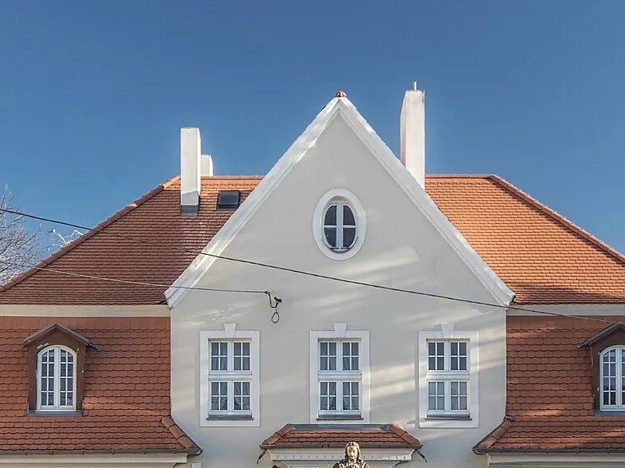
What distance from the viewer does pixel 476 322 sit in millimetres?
26358

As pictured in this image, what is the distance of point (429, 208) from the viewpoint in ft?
86.5

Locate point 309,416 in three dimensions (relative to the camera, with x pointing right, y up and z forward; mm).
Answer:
(-51, -3293, 25972)

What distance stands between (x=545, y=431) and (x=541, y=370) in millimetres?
1371

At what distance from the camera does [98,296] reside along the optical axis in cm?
2714

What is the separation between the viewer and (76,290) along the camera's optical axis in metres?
27.4

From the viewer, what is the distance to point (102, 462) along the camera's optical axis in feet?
83.7

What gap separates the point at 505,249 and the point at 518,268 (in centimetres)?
72

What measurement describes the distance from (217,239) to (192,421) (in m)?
3.32

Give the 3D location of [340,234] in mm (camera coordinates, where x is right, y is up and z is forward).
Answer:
(517, -7, 26486)

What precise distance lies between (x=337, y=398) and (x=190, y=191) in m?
6.02

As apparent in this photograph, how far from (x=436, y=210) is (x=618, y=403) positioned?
4872 millimetres

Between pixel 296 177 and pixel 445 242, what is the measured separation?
9.72 feet

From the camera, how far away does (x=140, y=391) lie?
2624 centimetres

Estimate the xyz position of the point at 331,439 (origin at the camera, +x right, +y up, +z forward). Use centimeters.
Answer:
(34, -361, 2530)

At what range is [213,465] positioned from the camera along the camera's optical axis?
25.7 meters

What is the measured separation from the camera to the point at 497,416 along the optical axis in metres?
26.0

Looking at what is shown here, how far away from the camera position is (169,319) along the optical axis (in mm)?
26890
